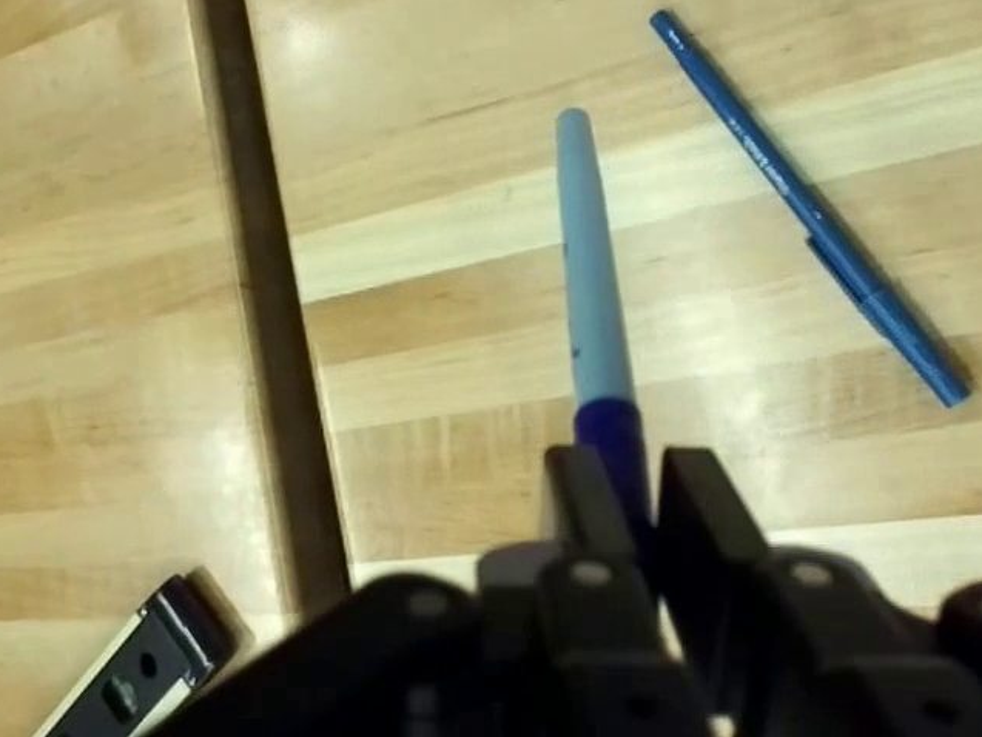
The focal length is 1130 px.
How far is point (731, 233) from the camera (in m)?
0.361
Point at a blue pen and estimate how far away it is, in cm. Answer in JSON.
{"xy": [876, 301], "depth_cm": 33.2}
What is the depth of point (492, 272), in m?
0.407
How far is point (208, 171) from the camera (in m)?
0.466
